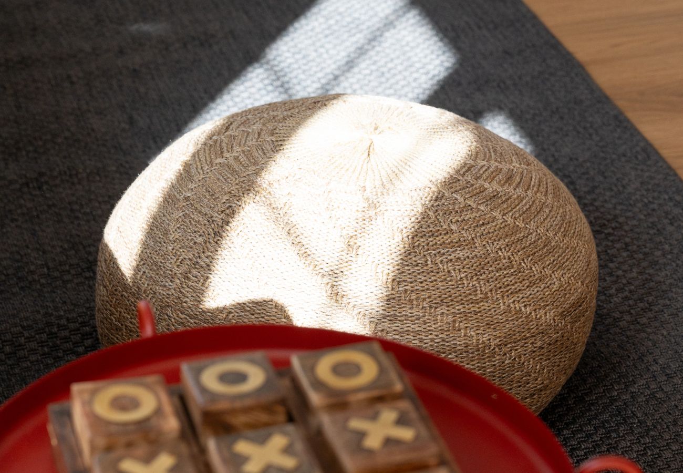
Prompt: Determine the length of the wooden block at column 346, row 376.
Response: Probably 4.5 centimeters.

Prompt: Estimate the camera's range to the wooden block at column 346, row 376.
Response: The wooden block at column 346, row 376 sits about 57.0 centimeters away.

